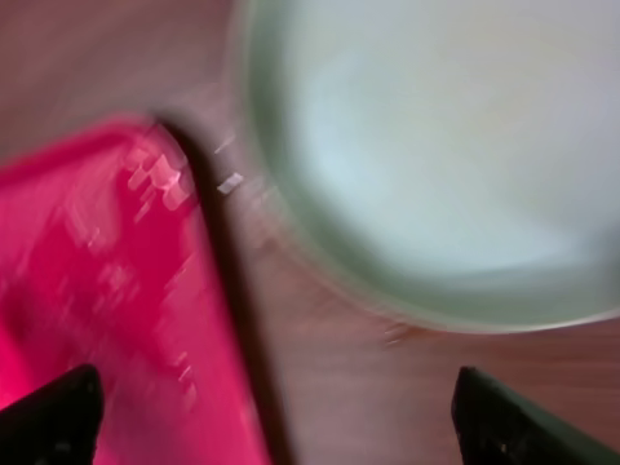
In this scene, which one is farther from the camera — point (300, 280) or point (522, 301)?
point (300, 280)

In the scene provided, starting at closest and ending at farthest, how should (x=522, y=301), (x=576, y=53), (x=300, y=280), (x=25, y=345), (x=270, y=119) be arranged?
1. (x=576, y=53)
2. (x=522, y=301)
3. (x=270, y=119)
4. (x=300, y=280)
5. (x=25, y=345)

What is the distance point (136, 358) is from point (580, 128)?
30.0 cm

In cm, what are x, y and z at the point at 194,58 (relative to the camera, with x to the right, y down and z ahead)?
(-6.2, -9.3, 21.8)

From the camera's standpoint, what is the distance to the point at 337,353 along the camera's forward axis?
0.230 meters

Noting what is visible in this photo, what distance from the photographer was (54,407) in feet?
0.236

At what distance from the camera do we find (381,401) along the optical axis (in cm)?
22.6

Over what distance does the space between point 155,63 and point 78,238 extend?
146 millimetres

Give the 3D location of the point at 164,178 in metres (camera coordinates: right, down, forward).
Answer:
(-0.088, -0.032, 0.246)

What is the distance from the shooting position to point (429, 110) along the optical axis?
0.557 feet

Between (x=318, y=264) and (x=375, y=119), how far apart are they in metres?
0.080

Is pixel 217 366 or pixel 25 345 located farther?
pixel 25 345

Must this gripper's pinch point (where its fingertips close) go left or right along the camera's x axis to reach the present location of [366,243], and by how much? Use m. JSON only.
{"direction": "right", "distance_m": 0.033}

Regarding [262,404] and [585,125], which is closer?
[585,125]

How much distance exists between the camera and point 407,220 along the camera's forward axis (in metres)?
0.186

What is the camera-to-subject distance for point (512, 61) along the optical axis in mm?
154

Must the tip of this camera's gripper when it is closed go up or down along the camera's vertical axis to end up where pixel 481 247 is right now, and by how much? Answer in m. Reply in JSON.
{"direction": "up", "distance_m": 0.028}

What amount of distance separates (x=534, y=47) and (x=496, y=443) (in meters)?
0.132

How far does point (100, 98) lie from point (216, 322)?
15.9 cm

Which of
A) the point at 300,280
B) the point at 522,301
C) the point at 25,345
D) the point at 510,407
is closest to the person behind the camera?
the point at 510,407

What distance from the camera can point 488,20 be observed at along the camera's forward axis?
0.153m

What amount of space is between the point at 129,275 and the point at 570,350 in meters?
0.254

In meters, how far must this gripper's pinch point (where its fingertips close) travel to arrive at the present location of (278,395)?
0.175

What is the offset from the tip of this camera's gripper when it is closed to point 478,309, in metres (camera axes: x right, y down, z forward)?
(0.076, -0.003, 0.081)

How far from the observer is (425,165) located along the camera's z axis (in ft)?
0.580

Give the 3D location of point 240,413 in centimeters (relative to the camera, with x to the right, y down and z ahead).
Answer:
(-4.6, 11.9, 27.1)

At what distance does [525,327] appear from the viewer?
0.167 metres
